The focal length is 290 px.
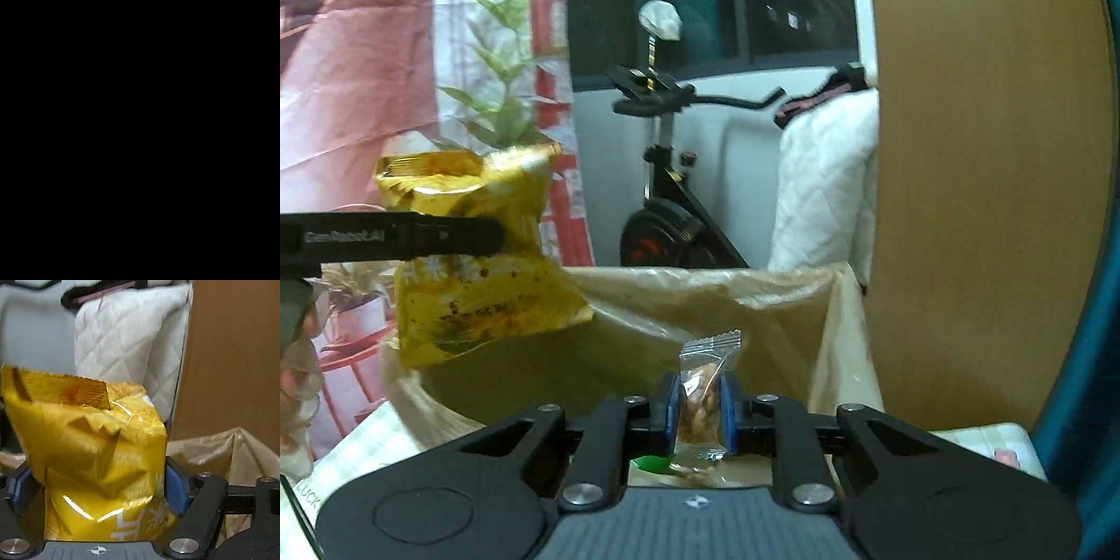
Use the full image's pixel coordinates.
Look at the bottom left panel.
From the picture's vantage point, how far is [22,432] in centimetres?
10.2

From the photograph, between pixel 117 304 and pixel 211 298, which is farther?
pixel 117 304

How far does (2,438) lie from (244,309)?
1037mm

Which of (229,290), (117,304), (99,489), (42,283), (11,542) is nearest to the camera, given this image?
(11,542)

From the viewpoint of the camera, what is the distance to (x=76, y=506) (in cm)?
10.9

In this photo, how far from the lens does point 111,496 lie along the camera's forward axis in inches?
4.33

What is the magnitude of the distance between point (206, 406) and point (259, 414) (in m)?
0.120

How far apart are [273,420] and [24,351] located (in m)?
1.082

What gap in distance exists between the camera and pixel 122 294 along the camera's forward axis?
72.9cm

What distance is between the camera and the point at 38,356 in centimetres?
121.8

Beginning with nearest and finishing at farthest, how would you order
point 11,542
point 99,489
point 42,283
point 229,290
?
point 11,542 < point 99,489 < point 229,290 < point 42,283

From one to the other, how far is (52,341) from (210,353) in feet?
2.782

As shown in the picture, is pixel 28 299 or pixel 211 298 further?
pixel 28 299

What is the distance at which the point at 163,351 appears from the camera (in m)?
0.729

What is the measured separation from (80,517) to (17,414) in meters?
0.047

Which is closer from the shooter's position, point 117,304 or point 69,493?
point 69,493

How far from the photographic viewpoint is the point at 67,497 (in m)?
0.109

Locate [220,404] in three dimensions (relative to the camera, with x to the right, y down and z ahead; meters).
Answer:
(0.170, -0.030, 0.589)

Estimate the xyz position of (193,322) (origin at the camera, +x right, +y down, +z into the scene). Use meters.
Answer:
(0.107, -0.185, 0.527)

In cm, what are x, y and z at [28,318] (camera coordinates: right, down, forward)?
(-49.2, -45.1, 116.5)

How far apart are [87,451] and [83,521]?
2.9cm

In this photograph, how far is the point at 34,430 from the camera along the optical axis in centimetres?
10.2

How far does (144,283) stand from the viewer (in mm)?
741
